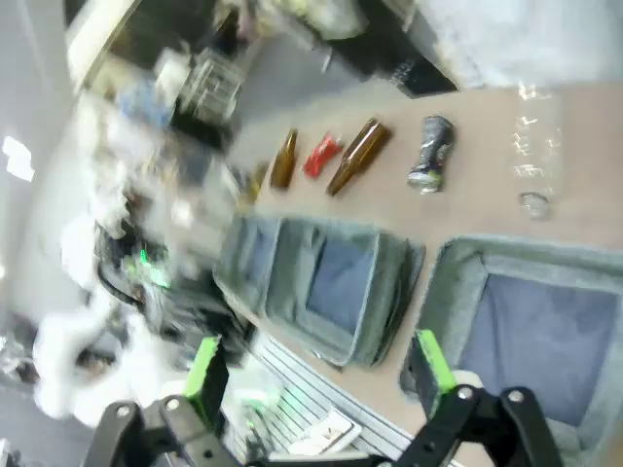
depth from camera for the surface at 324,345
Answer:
I'd estimate 58.6 cm.
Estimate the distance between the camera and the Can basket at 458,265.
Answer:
It's 46.3 cm away.
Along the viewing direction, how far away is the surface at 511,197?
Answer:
Estimated at 45.9 cm.
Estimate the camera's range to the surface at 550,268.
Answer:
I'd estimate 37.4 cm.
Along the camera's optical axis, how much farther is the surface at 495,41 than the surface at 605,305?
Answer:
I'd say 17.0 cm.
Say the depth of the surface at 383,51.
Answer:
I'd estimate 119.1 cm.
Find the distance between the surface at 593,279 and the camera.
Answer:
Estimated at 32.1 cm.
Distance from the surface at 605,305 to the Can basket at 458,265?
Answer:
roughly 21.6 cm
